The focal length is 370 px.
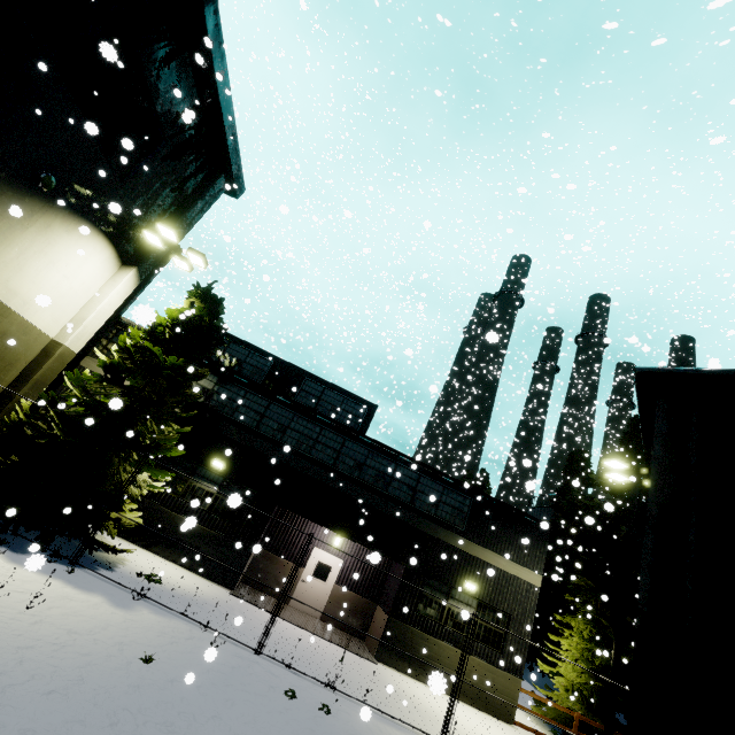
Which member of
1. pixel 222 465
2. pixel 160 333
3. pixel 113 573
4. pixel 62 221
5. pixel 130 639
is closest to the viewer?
pixel 130 639

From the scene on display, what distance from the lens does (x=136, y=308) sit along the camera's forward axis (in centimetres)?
278

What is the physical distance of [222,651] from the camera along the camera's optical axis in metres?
8.78

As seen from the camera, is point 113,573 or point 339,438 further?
point 339,438

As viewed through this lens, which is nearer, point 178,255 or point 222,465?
point 178,255

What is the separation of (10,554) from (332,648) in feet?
33.3

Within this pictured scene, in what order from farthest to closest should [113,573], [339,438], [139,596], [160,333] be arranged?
[339,438]
[160,333]
[113,573]
[139,596]

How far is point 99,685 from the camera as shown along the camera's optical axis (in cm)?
569

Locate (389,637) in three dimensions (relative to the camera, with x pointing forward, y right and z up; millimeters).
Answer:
(14508, 884, -10677)

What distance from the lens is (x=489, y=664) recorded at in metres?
14.8

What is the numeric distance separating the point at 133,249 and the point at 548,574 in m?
30.3

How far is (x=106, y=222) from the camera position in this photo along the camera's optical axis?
12766 millimetres

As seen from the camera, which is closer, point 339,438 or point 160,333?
point 160,333

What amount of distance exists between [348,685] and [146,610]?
19.6 feet

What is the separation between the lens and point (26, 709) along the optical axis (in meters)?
4.65

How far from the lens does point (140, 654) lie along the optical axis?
707 centimetres

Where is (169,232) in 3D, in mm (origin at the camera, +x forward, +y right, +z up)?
(12961, -6987, 4759)

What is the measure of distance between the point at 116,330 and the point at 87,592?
12155 mm

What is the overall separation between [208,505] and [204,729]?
1012 cm

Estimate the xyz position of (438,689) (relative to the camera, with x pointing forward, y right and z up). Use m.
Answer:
(2.92, 0.56, -2.56)

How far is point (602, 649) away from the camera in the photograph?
55.6ft

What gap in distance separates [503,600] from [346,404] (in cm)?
1175

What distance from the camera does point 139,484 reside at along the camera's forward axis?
1197 centimetres
